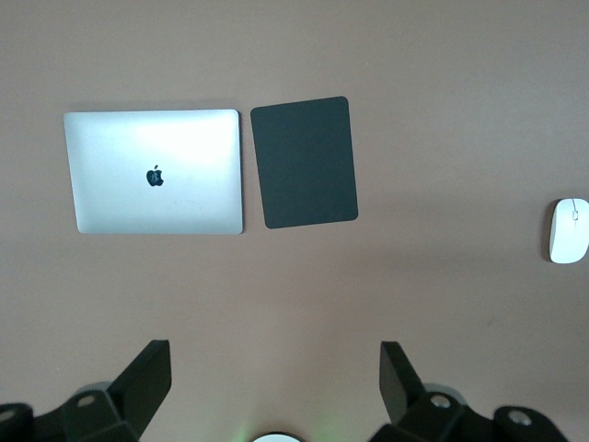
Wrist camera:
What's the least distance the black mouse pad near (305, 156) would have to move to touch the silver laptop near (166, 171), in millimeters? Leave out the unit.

21

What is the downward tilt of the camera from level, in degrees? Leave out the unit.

79

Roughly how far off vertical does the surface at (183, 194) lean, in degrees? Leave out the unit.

88

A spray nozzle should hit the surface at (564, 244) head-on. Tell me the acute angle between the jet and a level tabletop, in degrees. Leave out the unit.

83

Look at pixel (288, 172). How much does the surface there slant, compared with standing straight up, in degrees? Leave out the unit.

89

